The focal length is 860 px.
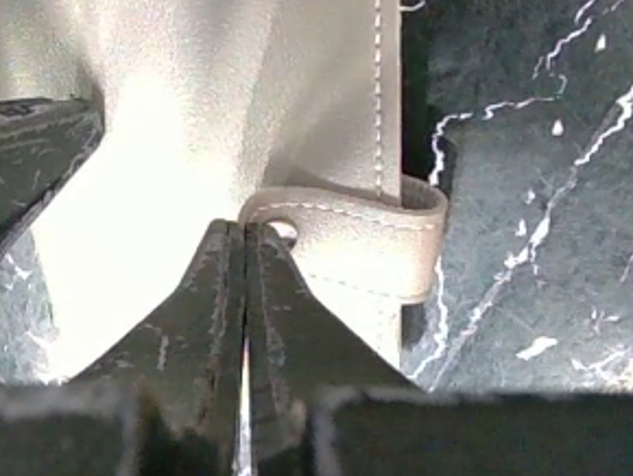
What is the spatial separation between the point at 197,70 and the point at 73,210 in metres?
0.050

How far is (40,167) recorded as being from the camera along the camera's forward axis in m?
0.141

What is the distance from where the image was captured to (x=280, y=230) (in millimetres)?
150

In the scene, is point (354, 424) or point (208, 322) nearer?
point (354, 424)

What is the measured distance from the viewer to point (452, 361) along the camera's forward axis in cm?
18.9

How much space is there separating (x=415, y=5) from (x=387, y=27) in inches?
0.55

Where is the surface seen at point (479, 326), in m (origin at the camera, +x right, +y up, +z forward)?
(0.033, -0.018, 0.181)

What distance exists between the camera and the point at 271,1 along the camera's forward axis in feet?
0.429

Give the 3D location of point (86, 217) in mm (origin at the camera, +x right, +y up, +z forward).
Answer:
(-47, 4, 173)

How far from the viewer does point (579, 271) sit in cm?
16.7

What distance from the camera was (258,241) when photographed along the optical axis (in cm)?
13.3

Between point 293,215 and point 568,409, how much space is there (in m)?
0.114

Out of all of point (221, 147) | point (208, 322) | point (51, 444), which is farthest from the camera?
point (221, 147)

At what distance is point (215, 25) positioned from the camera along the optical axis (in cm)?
13.5

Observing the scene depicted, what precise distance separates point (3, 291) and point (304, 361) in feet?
0.481

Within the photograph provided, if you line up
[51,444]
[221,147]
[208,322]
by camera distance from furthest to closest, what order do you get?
[221,147]
[208,322]
[51,444]

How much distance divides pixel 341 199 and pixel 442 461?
4.43 inches

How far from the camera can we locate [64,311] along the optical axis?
0.199 m

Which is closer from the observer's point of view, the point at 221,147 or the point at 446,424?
the point at 446,424

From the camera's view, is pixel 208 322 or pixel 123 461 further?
pixel 208 322

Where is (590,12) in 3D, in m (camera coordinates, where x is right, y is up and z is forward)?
(0.043, 0.036, 0.135)

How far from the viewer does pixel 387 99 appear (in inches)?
5.37
